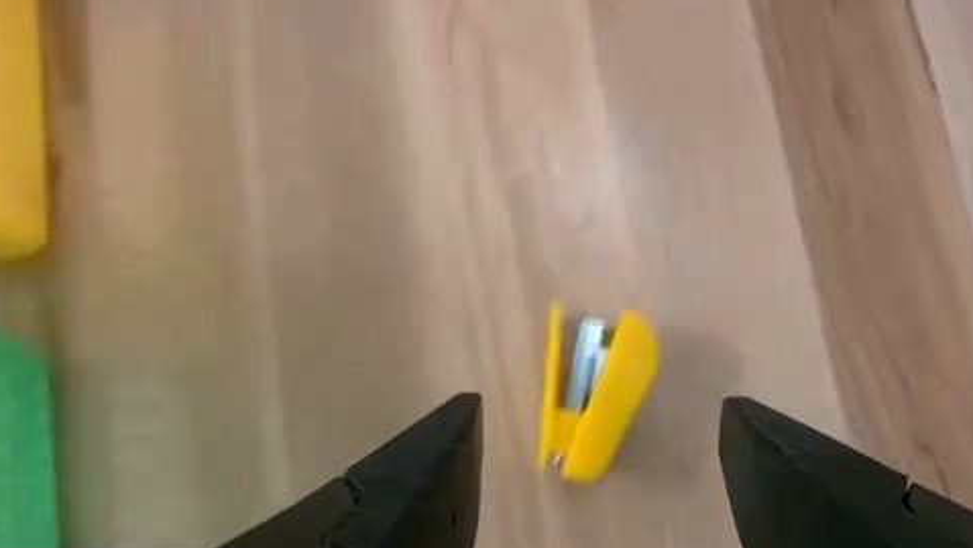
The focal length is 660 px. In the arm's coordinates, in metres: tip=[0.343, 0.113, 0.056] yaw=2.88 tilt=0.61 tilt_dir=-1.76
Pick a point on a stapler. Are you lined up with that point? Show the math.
Stapler: at (593, 392)
Going straight down, the gripper lands at: (604, 452)
Offset right in the image ≈ -0.002 m
Offset up in the image ≈ 0.014 m
Image right, in the arm's axes = (cos(yaw), sin(yaw)) = (cos(2.88), sin(2.88)) = (-0.966, 0.259)
Image up, in the arm's axes = (-sin(yaw), cos(yaw)) = (-0.259, -0.966)
Move = offset right × image right + offset up × image up = -0.002 × (-0.966, 0.259) + 0.014 × (-0.259, -0.966) = (-0.002, -0.014) m
Target = tip + move = (0.343, 0.113) + (-0.002, -0.014) = (0.341, 0.099) m
Distance to move = √((-0.002)² + (-0.014)²) = 0.014 m
Lined up (within 0.02 m)? 0.014 < 0.02, so yes
